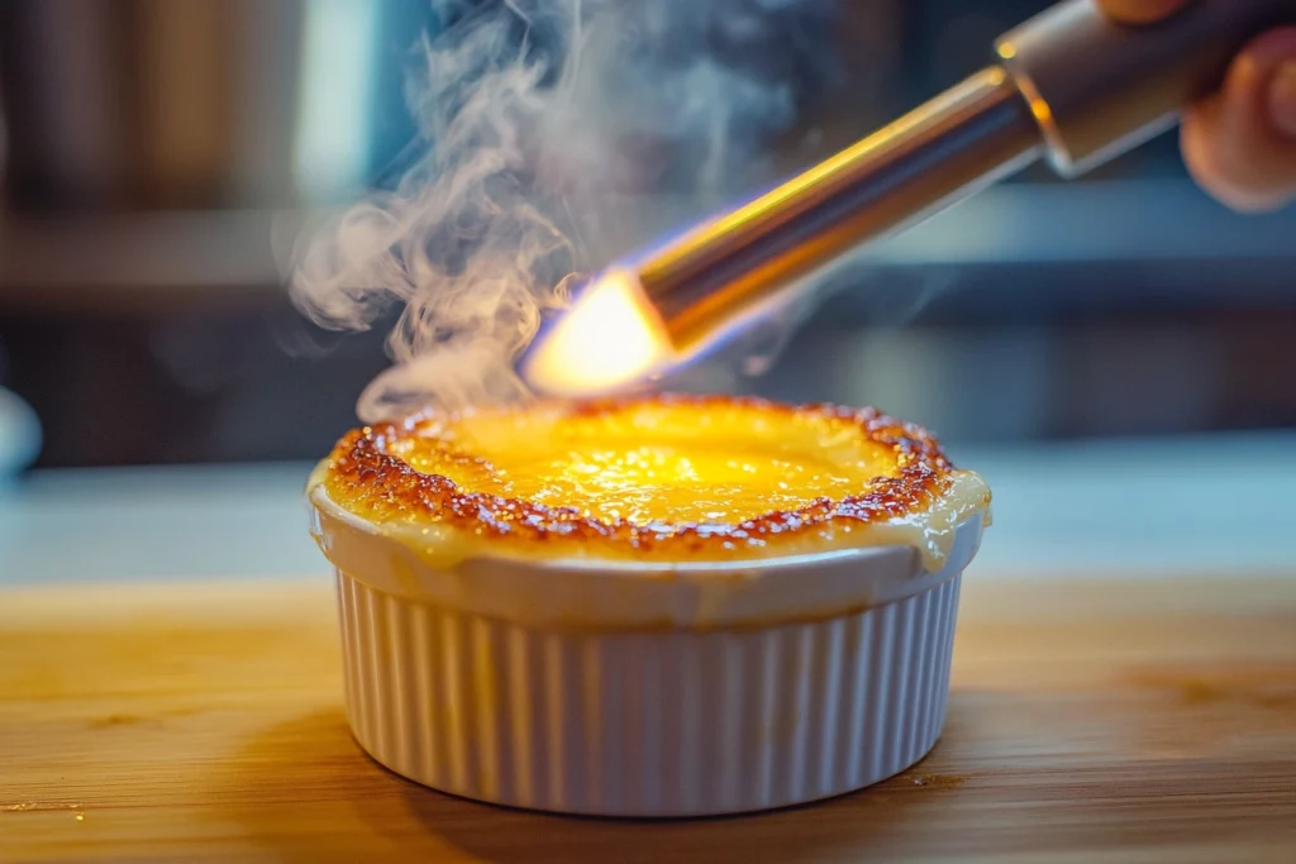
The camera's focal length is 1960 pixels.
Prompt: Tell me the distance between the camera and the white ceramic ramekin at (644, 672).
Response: It's roughly 25.2 centimeters from the lens.

